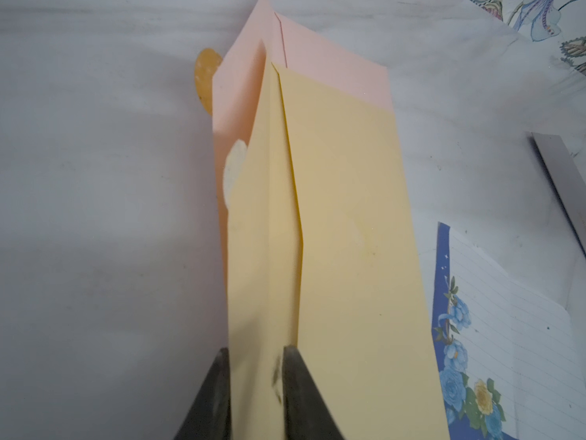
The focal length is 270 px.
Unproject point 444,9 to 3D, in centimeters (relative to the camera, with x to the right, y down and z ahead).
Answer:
(18.6, -24.6, 35.0)

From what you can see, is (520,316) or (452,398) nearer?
(452,398)

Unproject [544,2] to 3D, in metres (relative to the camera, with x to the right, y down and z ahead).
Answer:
(0.431, -0.355, 0.510)

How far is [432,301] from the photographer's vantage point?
7.33 inches

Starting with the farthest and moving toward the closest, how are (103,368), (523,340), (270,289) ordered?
(523,340)
(270,289)
(103,368)

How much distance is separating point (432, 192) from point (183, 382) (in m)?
0.21

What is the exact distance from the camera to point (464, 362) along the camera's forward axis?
0.19 m

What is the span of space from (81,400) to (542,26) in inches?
32.20

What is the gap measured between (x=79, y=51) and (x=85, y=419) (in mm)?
143

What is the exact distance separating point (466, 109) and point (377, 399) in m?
0.28

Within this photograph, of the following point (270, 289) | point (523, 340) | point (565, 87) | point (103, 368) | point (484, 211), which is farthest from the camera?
point (565, 87)

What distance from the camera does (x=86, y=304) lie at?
90 millimetres

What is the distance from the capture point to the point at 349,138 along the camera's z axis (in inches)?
7.26

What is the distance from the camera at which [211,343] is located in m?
0.11

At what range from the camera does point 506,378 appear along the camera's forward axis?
0.668 feet

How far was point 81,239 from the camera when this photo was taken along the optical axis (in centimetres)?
9.4

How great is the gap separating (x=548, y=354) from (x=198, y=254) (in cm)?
28.1

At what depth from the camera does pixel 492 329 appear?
211mm

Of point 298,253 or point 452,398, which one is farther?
point 452,398

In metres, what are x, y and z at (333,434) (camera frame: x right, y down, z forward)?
(0.009, 0.045, 0.063)

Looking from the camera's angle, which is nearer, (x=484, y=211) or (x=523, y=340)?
(x=523, y=340)

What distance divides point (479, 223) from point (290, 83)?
19.2cm

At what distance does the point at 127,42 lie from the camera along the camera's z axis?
0.12m
